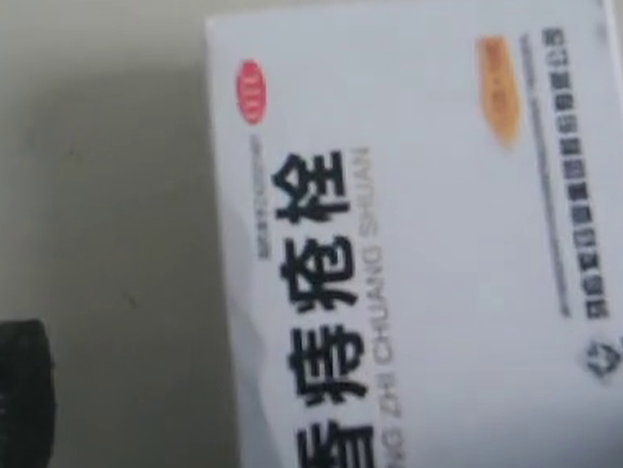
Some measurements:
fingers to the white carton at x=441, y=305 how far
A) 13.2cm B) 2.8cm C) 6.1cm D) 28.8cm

B

